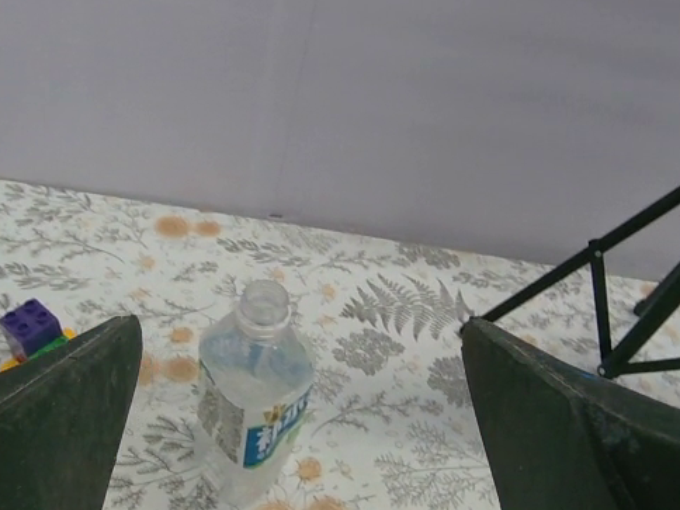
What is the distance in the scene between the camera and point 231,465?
0.36 metres

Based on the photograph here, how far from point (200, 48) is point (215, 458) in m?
0.39

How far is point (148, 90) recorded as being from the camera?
22.47 inches

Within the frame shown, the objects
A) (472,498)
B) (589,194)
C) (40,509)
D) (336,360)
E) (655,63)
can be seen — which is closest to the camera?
(40,509)

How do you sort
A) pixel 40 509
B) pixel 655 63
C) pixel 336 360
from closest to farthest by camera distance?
pixel 40 509 → pixel 336 360 → pixel 655 63

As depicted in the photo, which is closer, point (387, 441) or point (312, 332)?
point (387, 441)

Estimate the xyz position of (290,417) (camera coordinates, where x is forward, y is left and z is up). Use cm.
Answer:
(34.2, 3.1, -10.2)

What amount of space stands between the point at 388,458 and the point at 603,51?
0.45 m

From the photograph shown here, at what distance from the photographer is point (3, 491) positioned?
0.266 feet

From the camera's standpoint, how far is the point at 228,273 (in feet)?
1.93

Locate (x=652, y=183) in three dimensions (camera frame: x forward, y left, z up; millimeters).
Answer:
(676, -372, 85)

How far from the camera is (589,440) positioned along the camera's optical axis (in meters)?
0.09

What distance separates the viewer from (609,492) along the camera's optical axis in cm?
8.1

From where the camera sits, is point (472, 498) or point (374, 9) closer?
point (472, 498)

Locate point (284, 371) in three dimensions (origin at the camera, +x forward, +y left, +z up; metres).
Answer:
(0.321, 0.033, -0.068)

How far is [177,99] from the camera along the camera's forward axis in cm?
57.9

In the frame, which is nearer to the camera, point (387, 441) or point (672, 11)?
point (387, 441)

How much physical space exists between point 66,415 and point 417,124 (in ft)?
1.83

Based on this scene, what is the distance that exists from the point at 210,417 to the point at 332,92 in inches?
14.56

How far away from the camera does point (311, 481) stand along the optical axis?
42.9 cm

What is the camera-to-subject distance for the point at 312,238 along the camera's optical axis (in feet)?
2.18

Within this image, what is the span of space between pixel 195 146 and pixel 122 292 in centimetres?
18.7

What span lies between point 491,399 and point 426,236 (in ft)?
1.92
